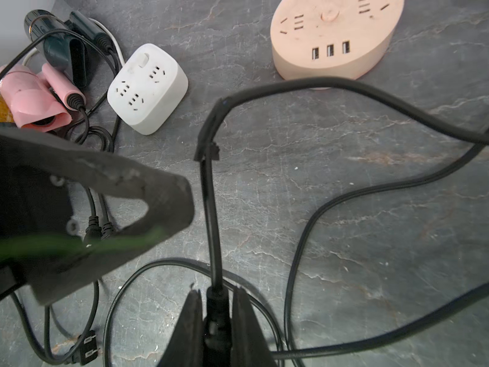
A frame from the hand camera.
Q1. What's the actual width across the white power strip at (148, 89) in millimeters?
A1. Close to 96 mm.

